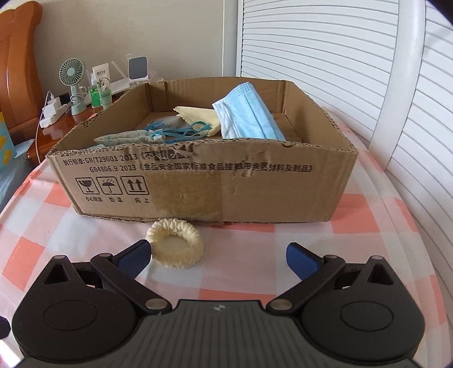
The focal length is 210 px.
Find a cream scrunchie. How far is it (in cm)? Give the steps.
Position in the image: (175, 244)
Endpoints: (167, 218), (184, 268)
Size in the image = √((184 − 167)² + (268 − 218)²) = 53 px
Real size ≈ 4.1 cm
Depth = focal length × real size / size in the image = 210 × 4.1 / 53 = 16.2 cm
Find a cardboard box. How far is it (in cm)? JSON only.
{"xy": [198, 186], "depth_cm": 15.1}
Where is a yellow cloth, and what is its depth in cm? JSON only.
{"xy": [198, 116], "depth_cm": 27.0}
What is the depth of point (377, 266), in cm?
7.1
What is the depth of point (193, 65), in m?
0.815
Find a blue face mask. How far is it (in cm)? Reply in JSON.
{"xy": [246, 113], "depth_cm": 19.9}
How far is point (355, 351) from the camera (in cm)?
3.2
